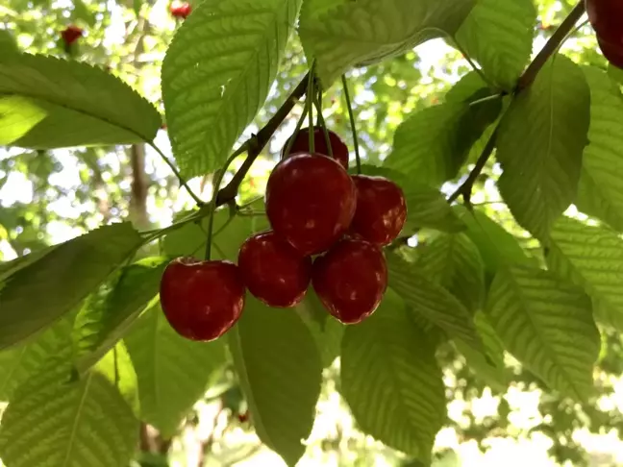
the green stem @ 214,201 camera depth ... 29 cm.
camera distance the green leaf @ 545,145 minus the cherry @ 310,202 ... 4 cm.
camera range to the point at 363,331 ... 32 cm.
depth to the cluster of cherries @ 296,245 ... 26 cm.
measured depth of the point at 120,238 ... 28 cm.
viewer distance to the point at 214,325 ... 28 cm.
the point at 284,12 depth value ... 28 cm.
